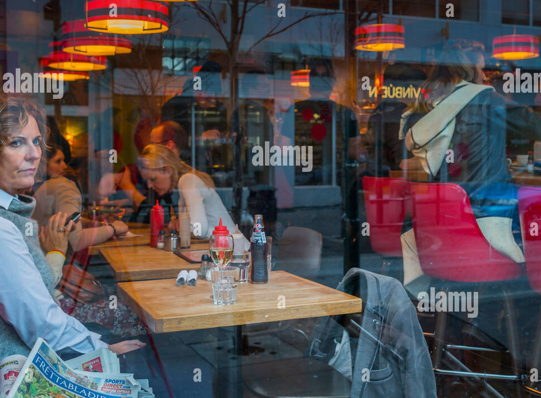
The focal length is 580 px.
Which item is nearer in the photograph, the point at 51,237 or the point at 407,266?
the point at 51,237

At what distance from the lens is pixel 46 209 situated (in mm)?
3384

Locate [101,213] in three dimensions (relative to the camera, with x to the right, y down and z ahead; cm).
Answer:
(-122, 10, 420)

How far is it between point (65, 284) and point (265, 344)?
164cm

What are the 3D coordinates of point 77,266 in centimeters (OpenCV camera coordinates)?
(-94, 33, 283)

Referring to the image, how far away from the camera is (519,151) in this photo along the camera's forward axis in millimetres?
4074

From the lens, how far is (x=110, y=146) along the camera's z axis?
10751 mm

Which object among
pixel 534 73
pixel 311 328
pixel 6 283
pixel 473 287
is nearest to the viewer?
pixel 6 283

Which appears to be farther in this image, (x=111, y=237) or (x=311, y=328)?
(x=111, y=237)

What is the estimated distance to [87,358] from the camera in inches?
66.7

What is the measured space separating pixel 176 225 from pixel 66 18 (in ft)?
25.1

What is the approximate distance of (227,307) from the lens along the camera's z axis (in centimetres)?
186

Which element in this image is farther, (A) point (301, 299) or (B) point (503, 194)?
(B) point (503, 194)

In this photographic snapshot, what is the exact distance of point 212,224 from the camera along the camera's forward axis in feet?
11.1

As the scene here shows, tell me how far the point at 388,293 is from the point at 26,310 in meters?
1.07

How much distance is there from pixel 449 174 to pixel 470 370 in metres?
1.09

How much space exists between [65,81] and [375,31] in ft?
17.8

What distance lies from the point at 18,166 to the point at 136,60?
8545 mm

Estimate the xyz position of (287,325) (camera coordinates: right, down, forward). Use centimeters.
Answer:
(11, 82, 376)

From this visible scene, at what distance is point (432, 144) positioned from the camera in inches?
130

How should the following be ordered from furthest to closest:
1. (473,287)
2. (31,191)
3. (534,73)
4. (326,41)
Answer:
(326,41), (534,73), (31,191), (473,287)

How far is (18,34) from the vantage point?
9195mm

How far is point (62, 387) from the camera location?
5.22 feet
